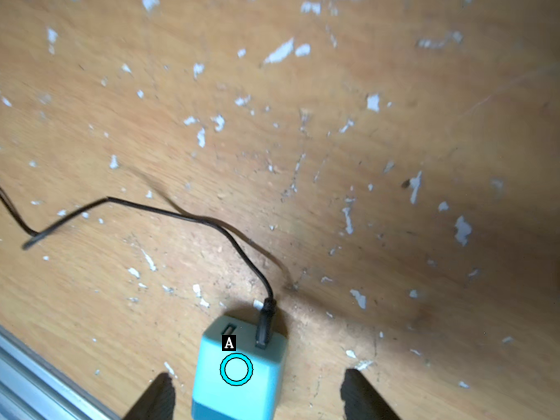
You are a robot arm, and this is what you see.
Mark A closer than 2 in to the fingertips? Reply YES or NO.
YES
